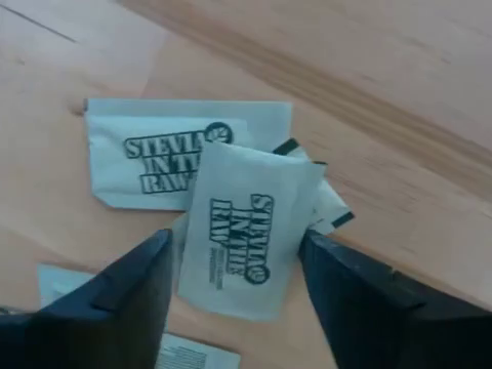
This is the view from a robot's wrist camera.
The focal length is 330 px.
How far sideways, vertically and forward or back is the pale sachet at (253, 203) from the tool tip? Right by 0.2cm, then up by 1.6cm, then back by 0.6cm
